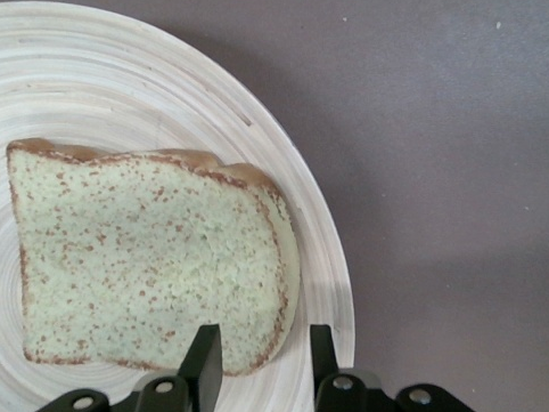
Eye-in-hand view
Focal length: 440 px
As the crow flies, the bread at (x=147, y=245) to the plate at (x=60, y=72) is 9.0 centimetres.
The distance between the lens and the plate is 20.2 centimetres.
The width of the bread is 13.3 centimetres.
